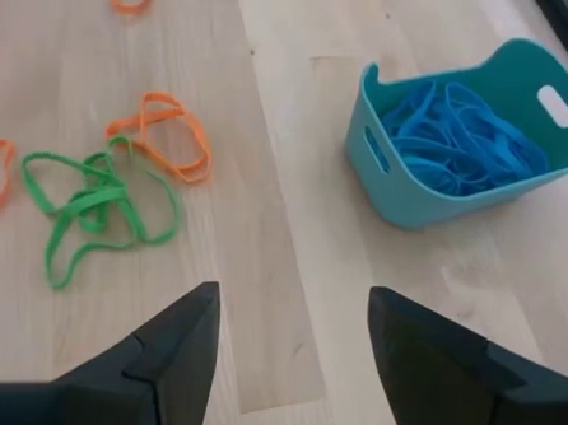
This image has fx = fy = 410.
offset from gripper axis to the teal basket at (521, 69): right: 0.176m; up: 0.060m
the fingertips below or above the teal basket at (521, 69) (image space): below
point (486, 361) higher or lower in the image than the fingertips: lower
